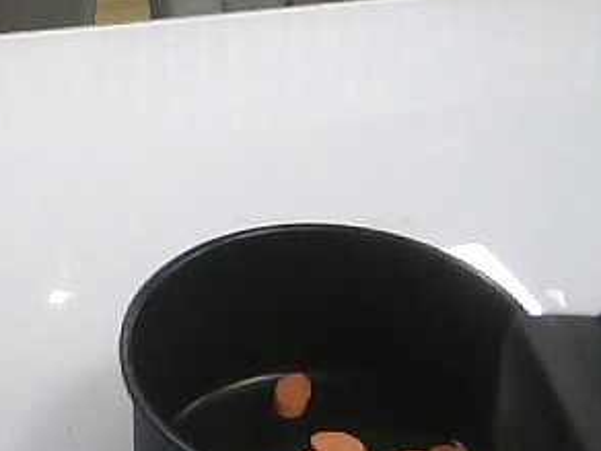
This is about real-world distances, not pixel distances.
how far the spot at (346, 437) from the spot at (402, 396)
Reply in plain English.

Measured in 3D, the distance from the spot at (346, 437) to the spot at (402, 396) is 3 centimeters.

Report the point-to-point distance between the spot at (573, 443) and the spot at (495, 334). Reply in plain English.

The distance of the spot at (573, 443) from the spot at (495, 334) is about 35 centimeters.

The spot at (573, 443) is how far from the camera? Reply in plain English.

The depth of the spot at (573, 443) is 9 centimeters.

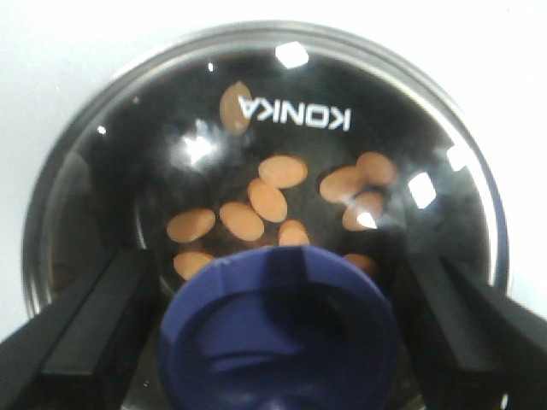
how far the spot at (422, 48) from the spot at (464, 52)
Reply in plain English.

Measured in 3D, the distance from the spot at (422, 48) to the spot at (464, 52) is 2 centimeters.

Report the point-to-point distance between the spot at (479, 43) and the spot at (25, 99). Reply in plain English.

The distance of the spot at (479, 43) from the spot at (25, 99) is about 23 centimeters.

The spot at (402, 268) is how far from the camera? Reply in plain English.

The depth of the spot at (402, 268) is 11 centimeters.

